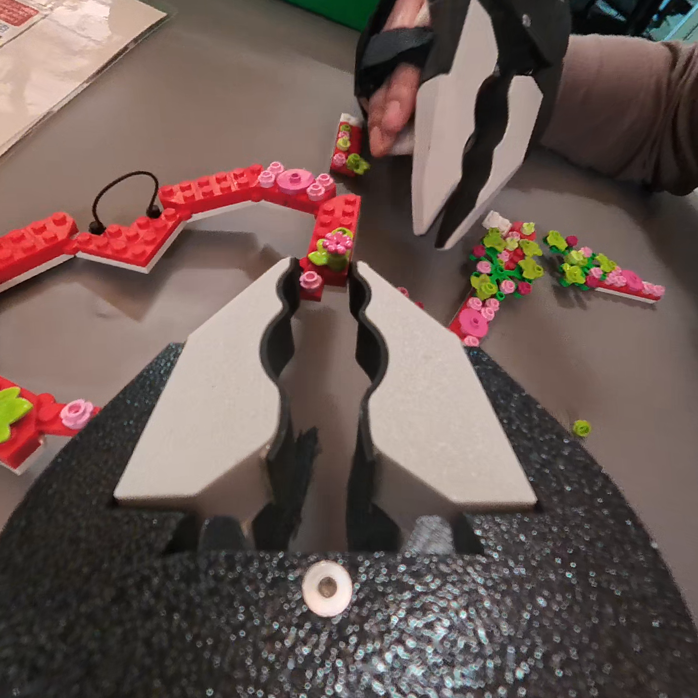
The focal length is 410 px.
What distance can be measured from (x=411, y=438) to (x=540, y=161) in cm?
34.4

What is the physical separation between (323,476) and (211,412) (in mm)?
89

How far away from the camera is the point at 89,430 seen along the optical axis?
7.3 cm

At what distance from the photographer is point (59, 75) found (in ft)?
0.64

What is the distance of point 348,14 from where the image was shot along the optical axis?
1.071 feet

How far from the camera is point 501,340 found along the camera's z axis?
22.4cm

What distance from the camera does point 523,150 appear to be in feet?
0.64

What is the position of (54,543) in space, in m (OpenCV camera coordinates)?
(-0.042, 0.027, 0.058)

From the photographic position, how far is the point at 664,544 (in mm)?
200

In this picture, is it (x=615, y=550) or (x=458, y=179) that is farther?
(x=458, y=179)

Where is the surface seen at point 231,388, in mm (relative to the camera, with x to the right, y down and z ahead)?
(-24, 8, 83)

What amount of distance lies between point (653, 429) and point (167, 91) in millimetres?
330

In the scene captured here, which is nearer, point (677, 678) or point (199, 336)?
point (677, 678)

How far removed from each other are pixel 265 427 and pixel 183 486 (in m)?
0.02

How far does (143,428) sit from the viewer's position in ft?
0.24

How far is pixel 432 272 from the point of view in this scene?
229 mm

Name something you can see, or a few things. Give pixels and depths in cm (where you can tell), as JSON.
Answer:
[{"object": "grey table", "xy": [205, 73], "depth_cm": 24.0}, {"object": "lime stud", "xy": [581, 428]}]

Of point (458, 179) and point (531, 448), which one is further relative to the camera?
point (458, 179)
